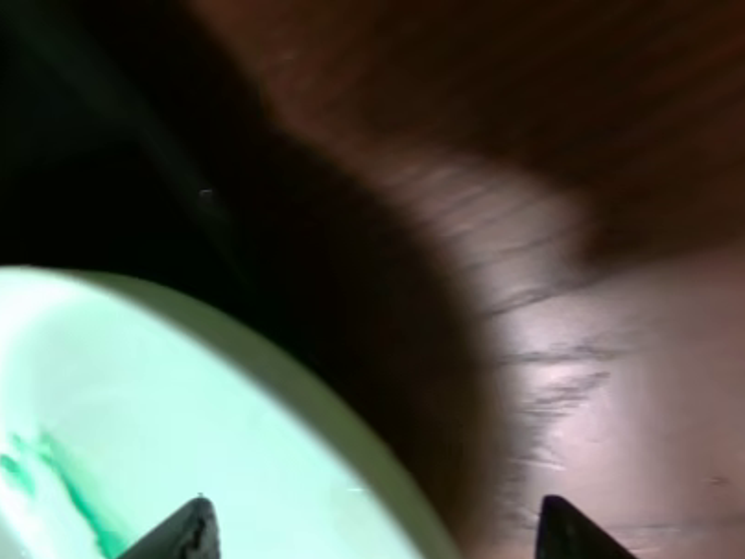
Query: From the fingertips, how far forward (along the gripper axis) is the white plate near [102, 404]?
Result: Looking down the gripper's axis, the fingertips are behind the white plate near [102, 404] by 6.9cm.
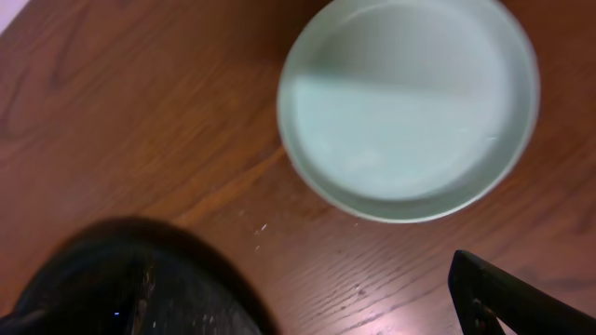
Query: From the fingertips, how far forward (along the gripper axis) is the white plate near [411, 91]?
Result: Looking down the gripper's axis, the fingertips are behind the white plate near [411, 91] by 18.1cm.
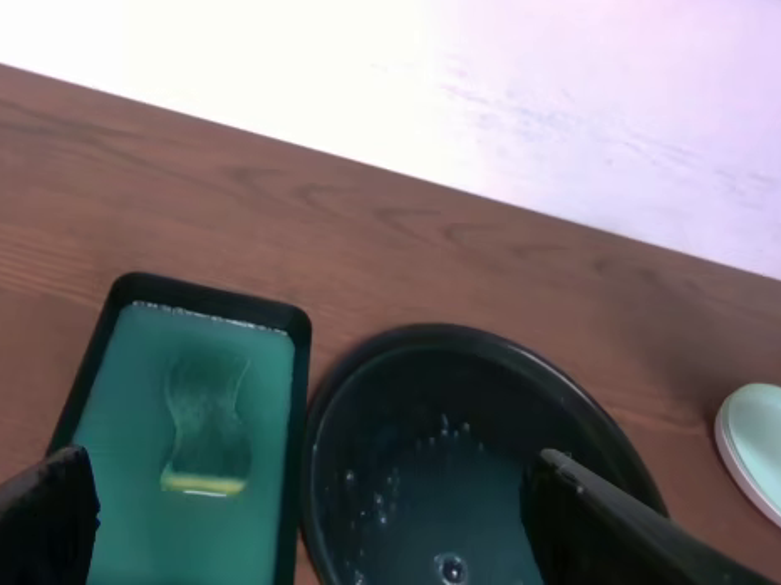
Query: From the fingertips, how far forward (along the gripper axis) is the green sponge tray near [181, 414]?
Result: Looking down the gripper's axis, the fingertips are behind the green sponge tray near [181, 414] by 29.4cm.
